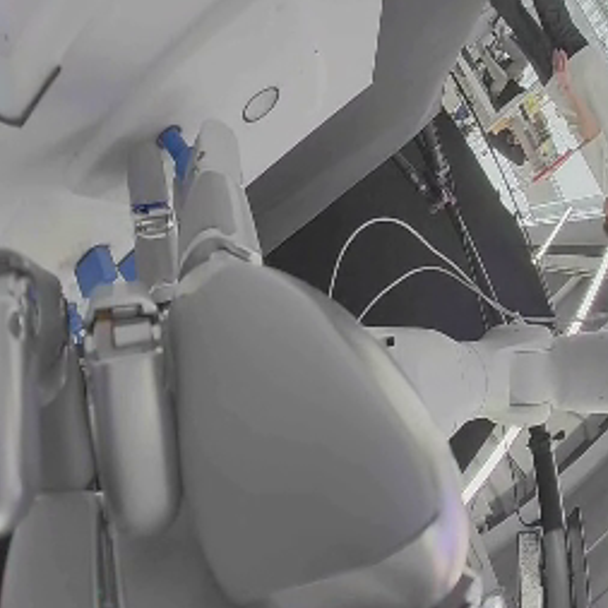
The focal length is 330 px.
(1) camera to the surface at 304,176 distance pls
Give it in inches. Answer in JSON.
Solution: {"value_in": 13.8}
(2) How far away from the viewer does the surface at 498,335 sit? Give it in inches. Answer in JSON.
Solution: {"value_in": 15.8}
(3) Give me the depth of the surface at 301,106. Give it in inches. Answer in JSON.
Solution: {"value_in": 7.4}
